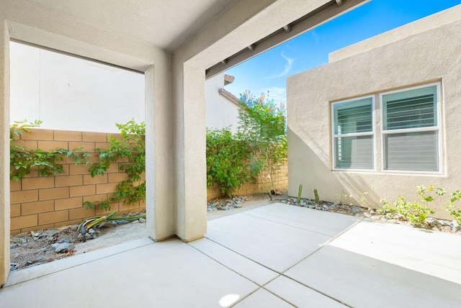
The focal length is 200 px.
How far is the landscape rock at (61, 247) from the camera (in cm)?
266.4
